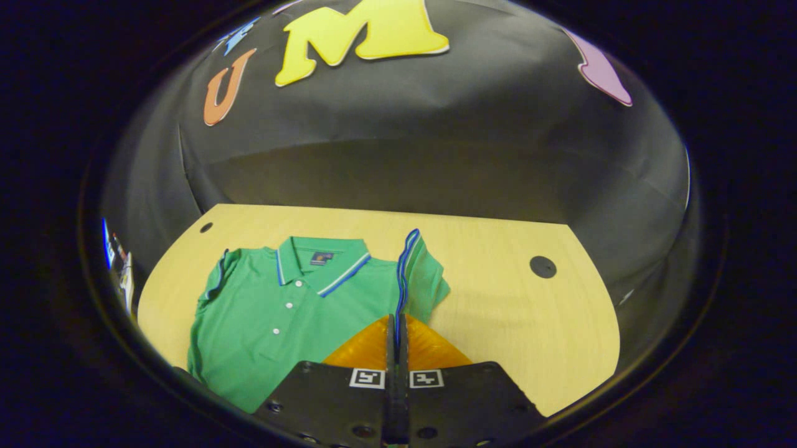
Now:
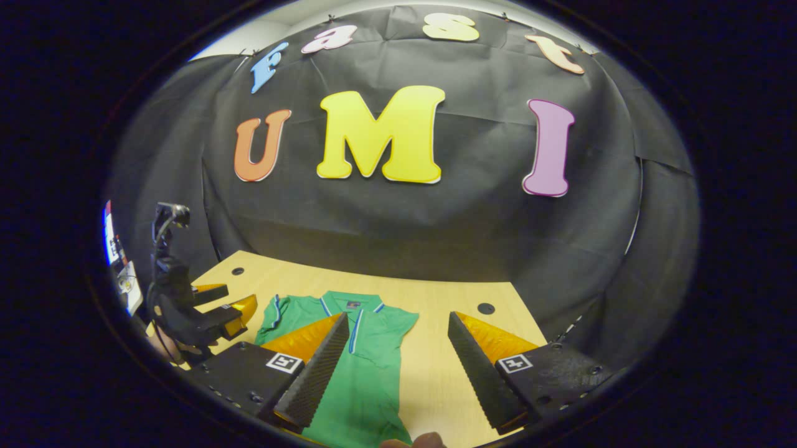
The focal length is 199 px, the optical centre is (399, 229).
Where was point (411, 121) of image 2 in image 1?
[392, 3]
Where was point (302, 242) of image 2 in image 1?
[267, 176]
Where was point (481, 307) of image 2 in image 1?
[534, 264]
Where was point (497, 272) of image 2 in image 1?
[551, 208]
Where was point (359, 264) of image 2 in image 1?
[341, 195]
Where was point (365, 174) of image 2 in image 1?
[332, 63]
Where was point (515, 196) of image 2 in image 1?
[575, 85]
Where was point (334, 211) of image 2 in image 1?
[295, 121]
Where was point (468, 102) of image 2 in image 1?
out of view
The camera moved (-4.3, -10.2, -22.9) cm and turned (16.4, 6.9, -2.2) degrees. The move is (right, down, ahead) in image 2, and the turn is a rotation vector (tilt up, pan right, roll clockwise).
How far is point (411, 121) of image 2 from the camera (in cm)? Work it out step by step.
In image 1: (392, 3)
Lens distortion: too large to triangulate
Depth ≈ 44.0 cm
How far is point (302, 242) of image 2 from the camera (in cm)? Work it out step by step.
In image 1: (267, 176)
Lens distortion: too large to triangulate
Depth ≈ 61.8 cm
